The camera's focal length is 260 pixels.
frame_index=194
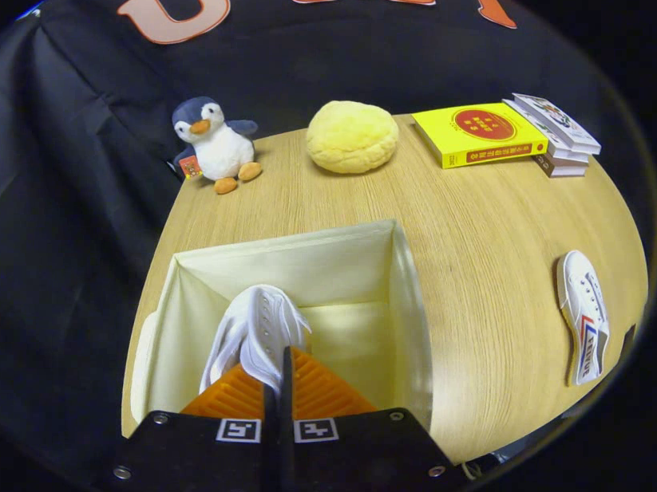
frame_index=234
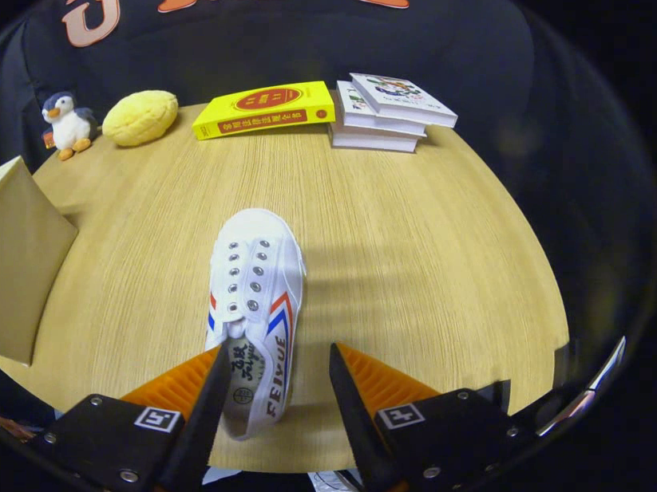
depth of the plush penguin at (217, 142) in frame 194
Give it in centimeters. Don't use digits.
Forty-two centimetres.
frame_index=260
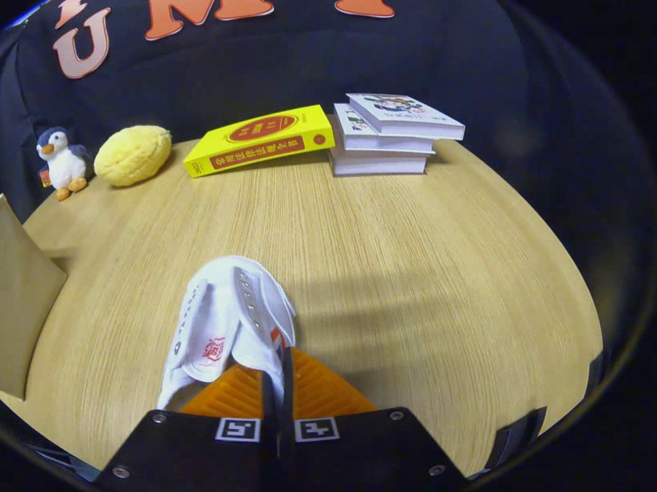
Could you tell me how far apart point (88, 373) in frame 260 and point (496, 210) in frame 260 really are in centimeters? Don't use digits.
Fifty-six centimetres.
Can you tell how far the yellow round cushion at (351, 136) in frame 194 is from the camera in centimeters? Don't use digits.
Thirty-eight centimetres.
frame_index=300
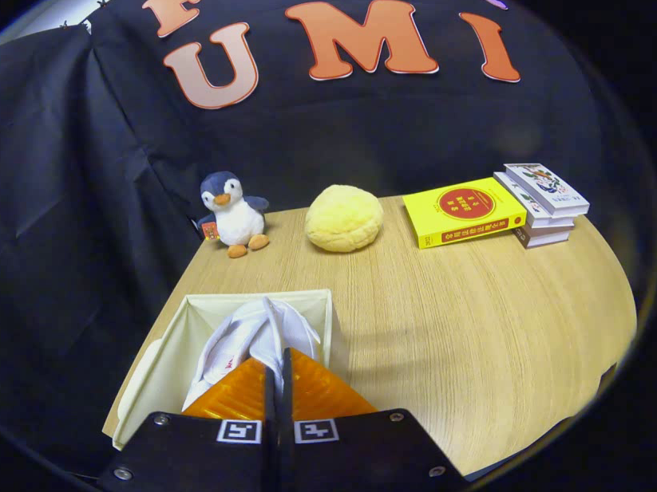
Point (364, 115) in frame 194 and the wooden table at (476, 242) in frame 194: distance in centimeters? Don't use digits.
Twenty-eight centimetres.
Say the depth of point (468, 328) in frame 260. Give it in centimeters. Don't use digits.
Twenty-one centimetres.
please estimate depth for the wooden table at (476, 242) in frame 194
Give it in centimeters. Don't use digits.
Thirty-four centimetres.
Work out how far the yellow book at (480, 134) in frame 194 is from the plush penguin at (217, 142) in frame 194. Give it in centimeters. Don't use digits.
Fifty-one centimetres.
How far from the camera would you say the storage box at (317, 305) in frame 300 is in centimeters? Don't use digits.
Twenty-six centimetres.
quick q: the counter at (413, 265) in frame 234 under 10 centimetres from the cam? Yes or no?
No.
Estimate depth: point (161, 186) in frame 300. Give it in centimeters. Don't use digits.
Seventy-nine centimetres.
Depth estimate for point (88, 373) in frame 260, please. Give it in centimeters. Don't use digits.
Fifteen centimetres.
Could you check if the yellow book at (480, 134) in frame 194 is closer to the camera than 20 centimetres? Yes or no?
No.
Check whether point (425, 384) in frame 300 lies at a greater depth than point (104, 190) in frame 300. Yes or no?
No.
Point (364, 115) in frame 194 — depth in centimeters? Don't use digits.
Thirty-seven centimetres.
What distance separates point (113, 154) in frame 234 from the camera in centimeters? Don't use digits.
Thirty-nine centimetres.
